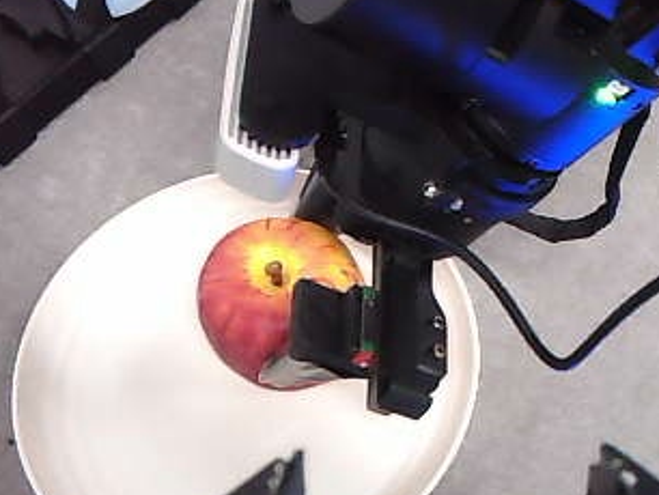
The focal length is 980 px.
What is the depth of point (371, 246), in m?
0.34
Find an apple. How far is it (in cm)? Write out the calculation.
Position in the image: (248, 276)
Opposite edges: (236, 371), (306, 221)
Size in pixels = sqrt((306 - 236)^2 + (371 - 221)^2) = 166 px
Real size ≈ 6.0 cm
Depth = focal length * real size / size in pixels = 980 * 6.0 / 166 = 35.4 cm
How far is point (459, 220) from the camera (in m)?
0.31
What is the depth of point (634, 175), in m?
0.50
